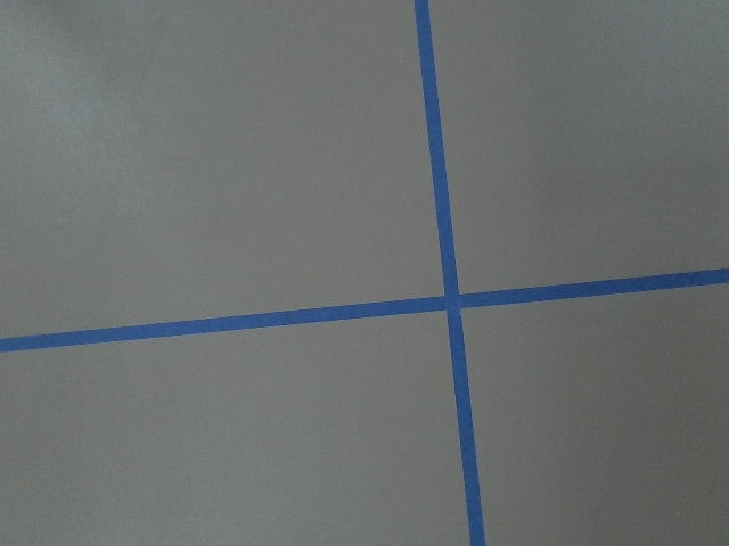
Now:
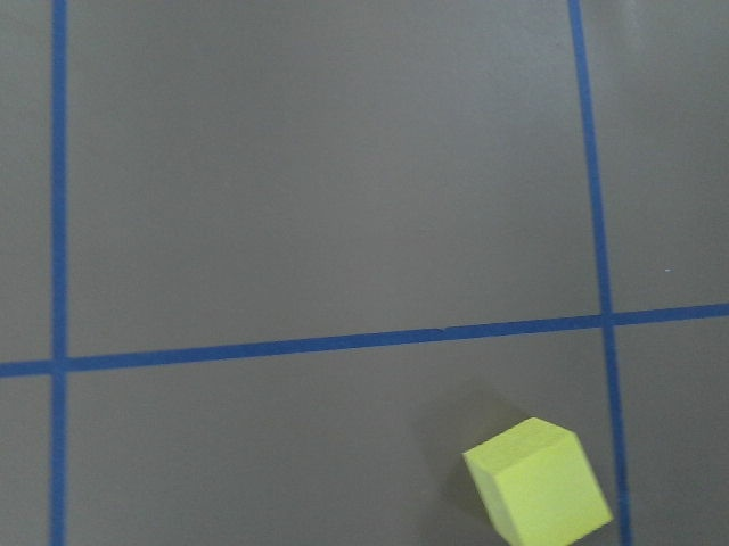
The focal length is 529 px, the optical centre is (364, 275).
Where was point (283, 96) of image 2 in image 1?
out of view
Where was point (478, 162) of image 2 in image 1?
out of view
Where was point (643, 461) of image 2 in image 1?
out of view
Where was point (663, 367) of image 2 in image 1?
out of view
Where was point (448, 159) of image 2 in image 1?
out of view
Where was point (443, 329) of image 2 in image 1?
out of view
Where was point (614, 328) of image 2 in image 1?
out of view
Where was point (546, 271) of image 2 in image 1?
out of view
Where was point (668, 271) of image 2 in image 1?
out of view
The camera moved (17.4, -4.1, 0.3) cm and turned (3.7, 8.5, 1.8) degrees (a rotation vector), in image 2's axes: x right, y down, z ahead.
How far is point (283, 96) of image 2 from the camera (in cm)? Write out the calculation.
Same point in image 1: out of view, so can't triangulate
Estimated depth: about 40.4 cm
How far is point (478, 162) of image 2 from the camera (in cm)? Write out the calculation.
Same point in image 1: out of view, so can't triangulate
Estimated depth: about 41.2 cm
